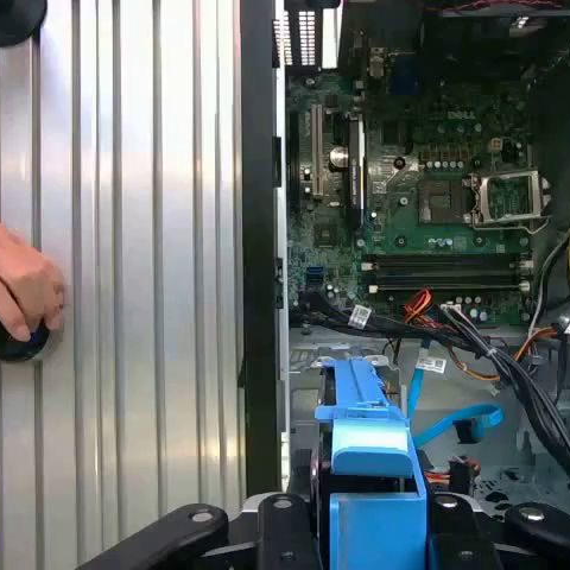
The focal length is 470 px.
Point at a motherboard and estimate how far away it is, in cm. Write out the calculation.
Location: (391, 157)
Edges: (402, 305), (415, 86)
Span in the image = sqrt((415 - 402)^2 + (305 - 86)^2) = 219 px
Actual span ≈ 20.9 cm
Depth = focal length * actual span / span in the image = 470 * 20.9 / 219 = 44.9 cm
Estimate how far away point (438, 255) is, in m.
0.441
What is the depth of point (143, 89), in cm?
46.3
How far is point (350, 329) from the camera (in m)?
0.383
